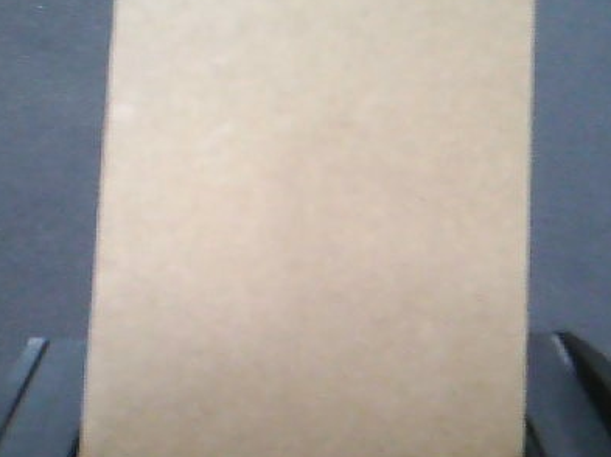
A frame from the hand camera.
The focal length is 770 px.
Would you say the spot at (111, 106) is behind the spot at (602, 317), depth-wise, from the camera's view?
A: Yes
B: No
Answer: B
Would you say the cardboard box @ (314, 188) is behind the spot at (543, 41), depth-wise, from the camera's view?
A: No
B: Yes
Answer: A
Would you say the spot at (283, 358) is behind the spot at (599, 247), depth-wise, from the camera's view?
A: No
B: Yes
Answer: A
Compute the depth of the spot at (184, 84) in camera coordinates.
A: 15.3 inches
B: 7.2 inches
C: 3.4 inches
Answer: C
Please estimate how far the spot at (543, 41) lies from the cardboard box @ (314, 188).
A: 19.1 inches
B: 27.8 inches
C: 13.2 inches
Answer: B
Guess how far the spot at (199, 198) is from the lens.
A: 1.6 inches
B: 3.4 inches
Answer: B
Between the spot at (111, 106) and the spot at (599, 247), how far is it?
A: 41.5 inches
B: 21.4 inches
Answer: B
